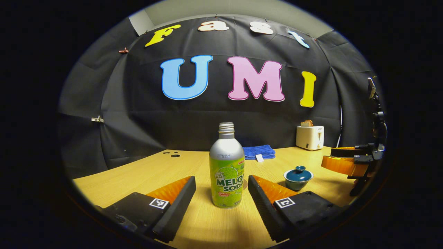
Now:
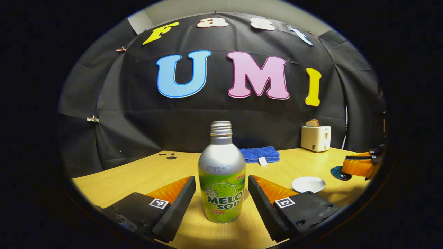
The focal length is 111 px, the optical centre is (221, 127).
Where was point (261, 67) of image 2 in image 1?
[258, 72]
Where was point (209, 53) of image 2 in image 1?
[210, 57]
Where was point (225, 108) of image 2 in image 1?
[225, 110]
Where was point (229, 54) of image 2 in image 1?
[229, 59]
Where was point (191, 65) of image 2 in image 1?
[194, 69]
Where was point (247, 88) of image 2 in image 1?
[245, 91]
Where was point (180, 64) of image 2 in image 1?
[184, 68]
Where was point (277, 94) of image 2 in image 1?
[273, 96]
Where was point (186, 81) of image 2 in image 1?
[189, 84]
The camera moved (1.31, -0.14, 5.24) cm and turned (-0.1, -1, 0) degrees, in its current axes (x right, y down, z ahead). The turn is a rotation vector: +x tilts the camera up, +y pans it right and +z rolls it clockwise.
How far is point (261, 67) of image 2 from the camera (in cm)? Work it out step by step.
Same point in image 1: (258, 72)
Lens distortion: too large to triangulate
Depth by eye ~ 50.3 cm
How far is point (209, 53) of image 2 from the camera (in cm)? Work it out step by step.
Same point in image 1: (210, 57)
Lens distortion: too large to triangulate
Depth by eye ~ 48.7 cm
